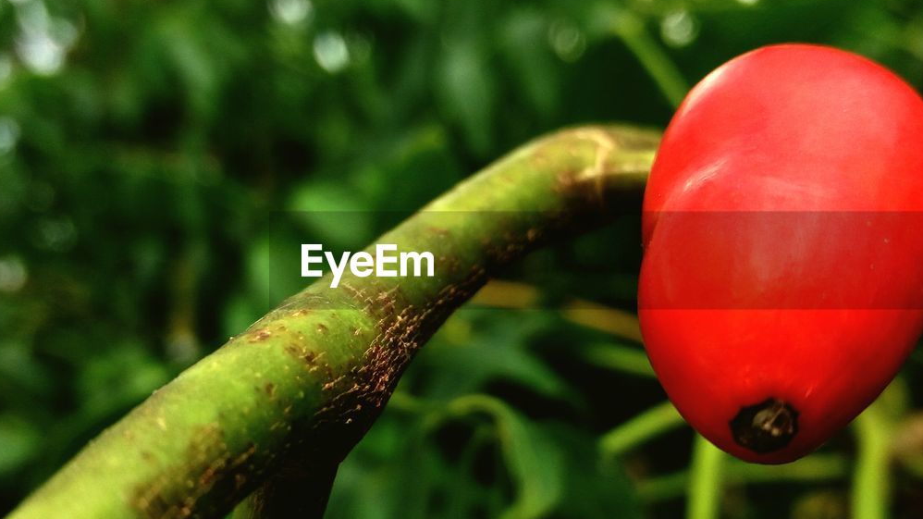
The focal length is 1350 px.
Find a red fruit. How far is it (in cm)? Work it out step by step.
Position in the image: (793, 247)
Opposite edges: (743, 457), (839, 52)
Span in the image = √((839 - 743)² + (457 - 52)²) = 416 px
True span ≈ 1.7 cm
Distance = focal length · true span / span in the image = 1350 · 1.7 / 416 = 5.5 cm
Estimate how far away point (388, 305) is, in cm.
5.3
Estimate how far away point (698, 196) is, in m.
0.056
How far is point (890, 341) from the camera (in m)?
0.055
